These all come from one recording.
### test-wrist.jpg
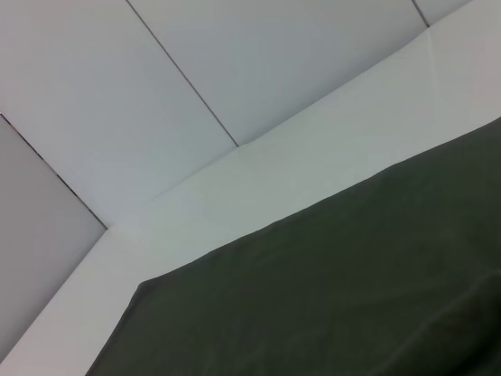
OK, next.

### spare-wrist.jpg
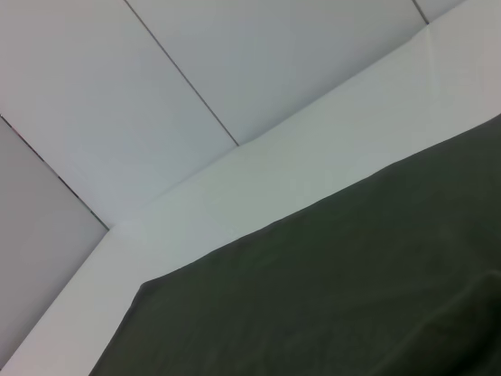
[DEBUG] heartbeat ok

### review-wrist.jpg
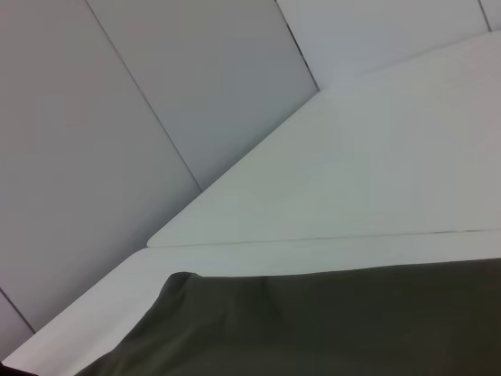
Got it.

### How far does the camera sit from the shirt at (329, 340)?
42.7 cm

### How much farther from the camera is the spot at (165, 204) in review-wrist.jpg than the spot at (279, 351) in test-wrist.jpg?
60.2 cm

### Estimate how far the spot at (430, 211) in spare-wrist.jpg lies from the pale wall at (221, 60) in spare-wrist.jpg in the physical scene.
63.8 cm

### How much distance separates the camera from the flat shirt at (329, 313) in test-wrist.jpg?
41.0 cm

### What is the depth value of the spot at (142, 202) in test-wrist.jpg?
119.1 cm

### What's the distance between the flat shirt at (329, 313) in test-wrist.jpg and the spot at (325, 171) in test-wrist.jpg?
28.0 cm

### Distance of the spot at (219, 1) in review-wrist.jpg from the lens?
110.7 cm

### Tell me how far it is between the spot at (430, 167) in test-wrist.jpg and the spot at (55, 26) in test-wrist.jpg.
78.6 cm

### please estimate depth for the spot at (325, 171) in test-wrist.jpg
66.4 cm

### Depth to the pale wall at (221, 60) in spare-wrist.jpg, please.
98.7 cm

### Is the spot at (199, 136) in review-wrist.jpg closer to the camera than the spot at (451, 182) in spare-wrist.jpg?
nope

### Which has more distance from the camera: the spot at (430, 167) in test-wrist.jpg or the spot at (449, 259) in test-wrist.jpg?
the spot at (430, 167) in test-wrist.jpg

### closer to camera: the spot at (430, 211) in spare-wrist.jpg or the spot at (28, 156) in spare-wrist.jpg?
the spot at (430, 211) in spare-wrist.jpg

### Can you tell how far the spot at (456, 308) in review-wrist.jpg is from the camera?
38.5 cm

